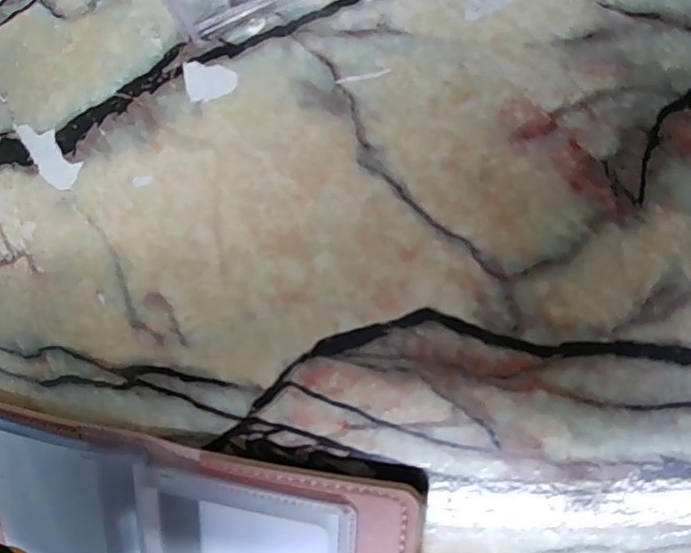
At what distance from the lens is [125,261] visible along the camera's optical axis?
166 millimetres

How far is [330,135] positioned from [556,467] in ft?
0.302

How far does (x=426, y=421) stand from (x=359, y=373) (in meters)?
0.019

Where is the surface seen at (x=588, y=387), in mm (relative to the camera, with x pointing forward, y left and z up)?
(133, -54, -24)

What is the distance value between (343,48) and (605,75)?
0.059 meters

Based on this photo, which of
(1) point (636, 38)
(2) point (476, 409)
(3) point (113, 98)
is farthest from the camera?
(3) point (113, 98)

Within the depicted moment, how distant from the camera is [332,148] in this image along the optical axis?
0.145 metres

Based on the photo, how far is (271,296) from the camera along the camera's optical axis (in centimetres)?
15.4

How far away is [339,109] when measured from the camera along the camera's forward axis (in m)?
0.143

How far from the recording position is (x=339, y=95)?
0.143m

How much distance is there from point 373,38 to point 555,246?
6.1 cm

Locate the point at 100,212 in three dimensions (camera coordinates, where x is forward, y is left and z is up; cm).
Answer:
(16.7, 6.7, 1.8)

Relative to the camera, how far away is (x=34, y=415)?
18.2cm

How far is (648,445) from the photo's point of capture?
13.0cm

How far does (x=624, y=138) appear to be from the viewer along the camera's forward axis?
0.408ft

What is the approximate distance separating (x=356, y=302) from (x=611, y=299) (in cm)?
5.8

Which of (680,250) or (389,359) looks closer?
(680,250)

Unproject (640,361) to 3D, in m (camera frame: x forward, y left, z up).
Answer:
(0.128, -0.065, -0.018)

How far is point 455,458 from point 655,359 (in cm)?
5.2

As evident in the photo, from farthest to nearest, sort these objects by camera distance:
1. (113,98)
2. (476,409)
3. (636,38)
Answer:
(113,98)
(476,409)
(636,38)

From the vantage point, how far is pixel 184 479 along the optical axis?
0.159m

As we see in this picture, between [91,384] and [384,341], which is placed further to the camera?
[91,384]
